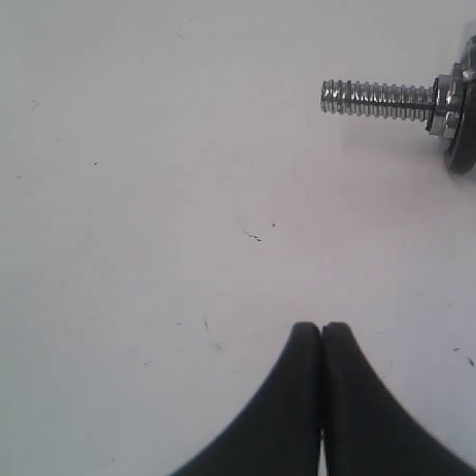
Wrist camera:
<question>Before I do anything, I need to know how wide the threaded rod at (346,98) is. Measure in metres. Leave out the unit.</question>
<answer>0.021</answer>
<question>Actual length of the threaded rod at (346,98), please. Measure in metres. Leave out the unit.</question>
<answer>0.078</answer>
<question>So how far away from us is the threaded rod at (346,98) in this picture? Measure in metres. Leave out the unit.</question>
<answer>0.357</answer>
